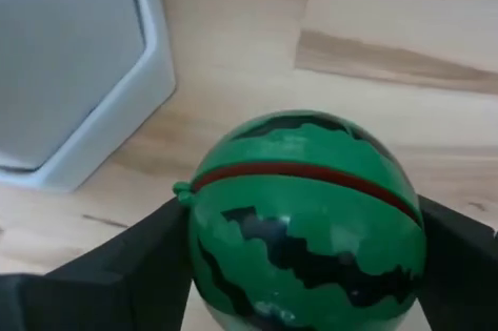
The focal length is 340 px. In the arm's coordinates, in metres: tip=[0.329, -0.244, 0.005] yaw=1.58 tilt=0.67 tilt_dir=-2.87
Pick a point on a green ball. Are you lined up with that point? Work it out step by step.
Green ball: pixel (307, 238)
Spot straight below the gripper: (296, 202)
Offset right in the picture ≈ 0.007 m
Offset up in the picture ≈ -0.012 m
Picture right, in the arm's axes = (cos(yaw), sin(yaw)) = (cos(1.58), sin(1.58)) = (-0.009, 1.000)
Picture up, in the arm's axes = (-sin(yaw), cos(yaw)) = (-1.000, -0.009)
Move = offset right × picture right + offset up × picture up = 0.007 × (-0.009, 1.000) + (-0.012) × (-1.000, -0.009) = (0.012, 0.007) m
Target = tip + move = (0.329, -0.244) + (0.012, 0.007) = (0.341, -0.237) m
Distance to move = √(0.012² + 0.007²) = 0.014 m
Lined up (within 0.02 m)? 0.014 < 0.02, so yes
